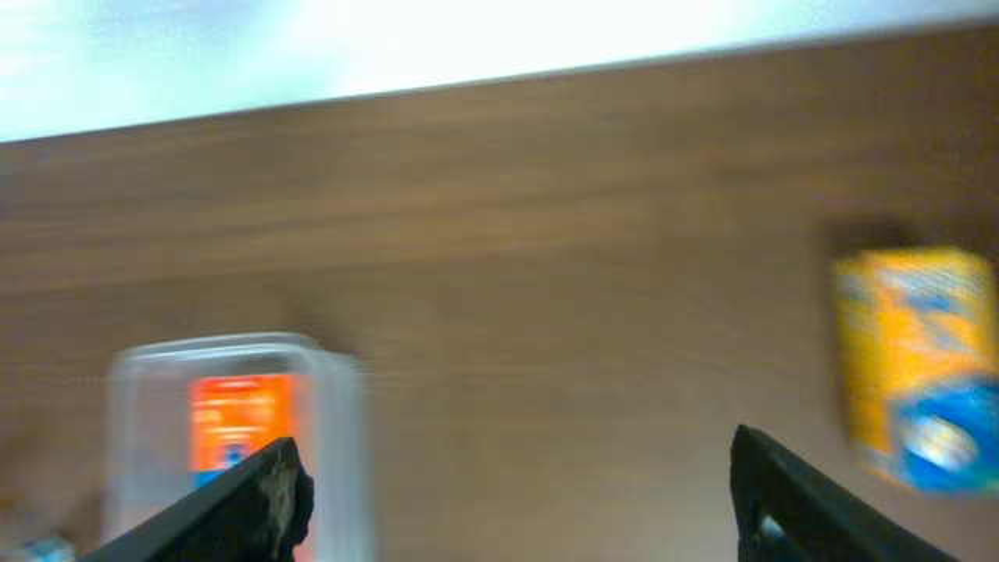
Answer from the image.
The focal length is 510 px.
| fingertip plane to the yellow box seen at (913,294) | 21.5 cm. |
